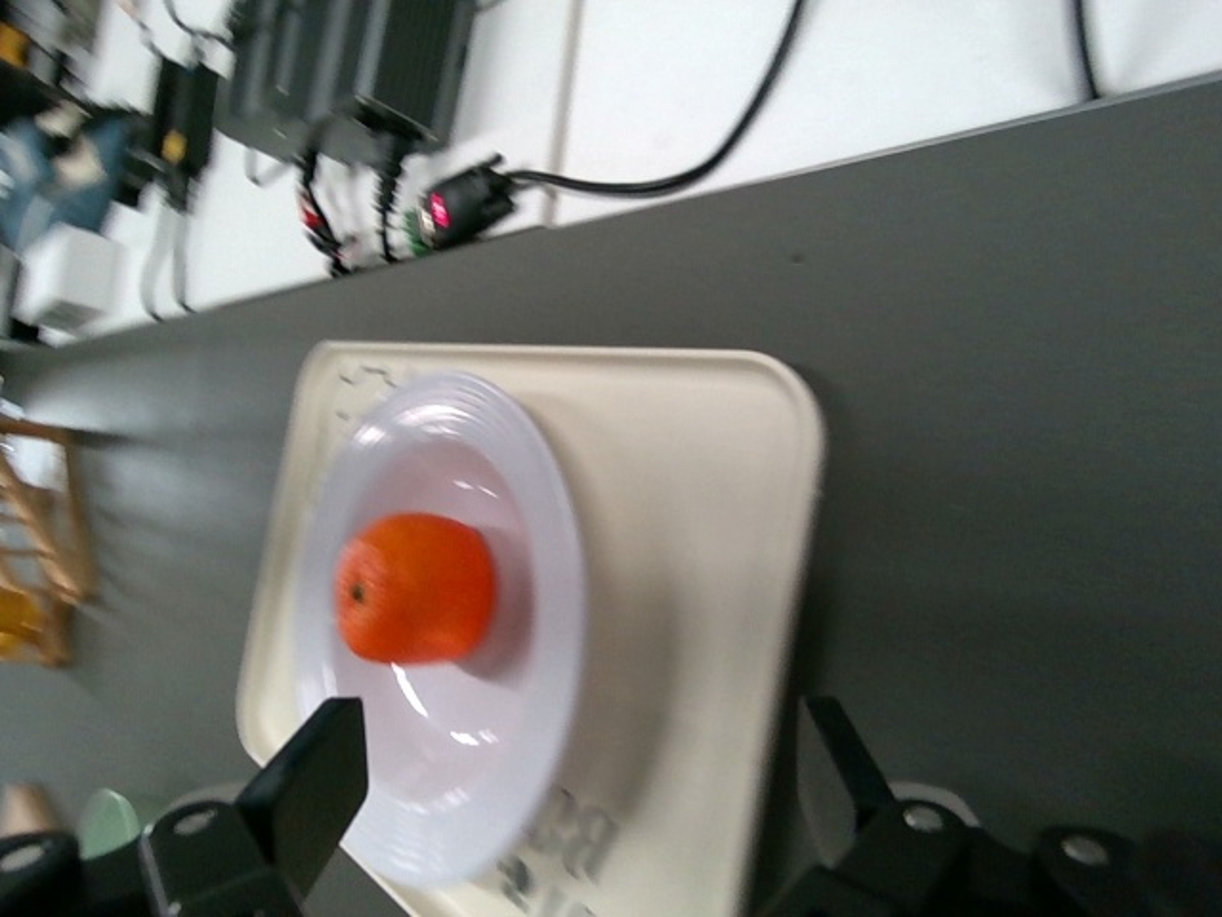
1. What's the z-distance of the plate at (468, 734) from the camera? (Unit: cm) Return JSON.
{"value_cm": 34.6}
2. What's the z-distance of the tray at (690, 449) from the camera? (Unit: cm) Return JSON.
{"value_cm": 28.0}
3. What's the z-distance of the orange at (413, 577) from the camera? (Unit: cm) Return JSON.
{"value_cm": 30.2}
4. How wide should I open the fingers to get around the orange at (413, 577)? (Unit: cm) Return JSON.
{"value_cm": 6.8}
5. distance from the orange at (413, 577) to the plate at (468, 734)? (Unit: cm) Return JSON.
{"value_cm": 9.2}
